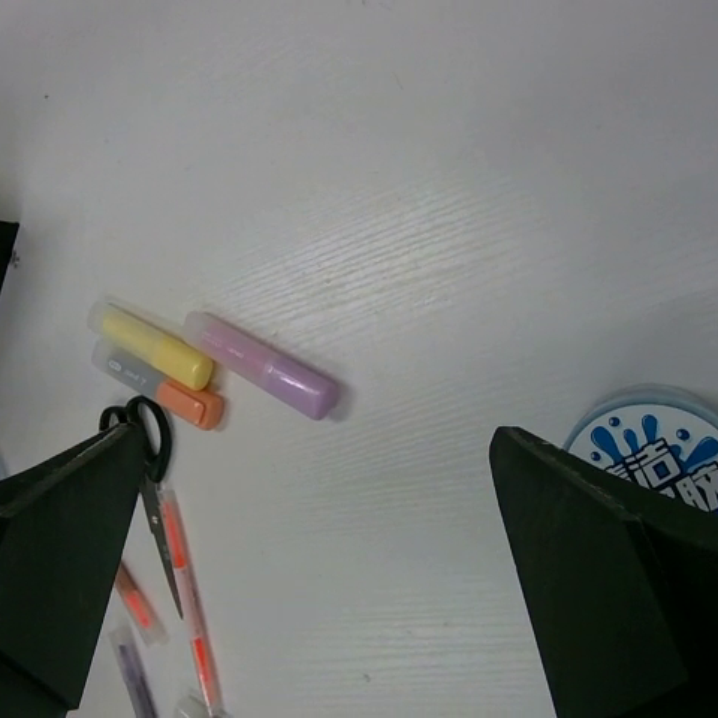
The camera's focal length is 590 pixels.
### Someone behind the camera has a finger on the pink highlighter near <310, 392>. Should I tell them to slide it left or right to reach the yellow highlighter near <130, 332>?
left

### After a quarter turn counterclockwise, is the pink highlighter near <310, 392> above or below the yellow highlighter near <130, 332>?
above

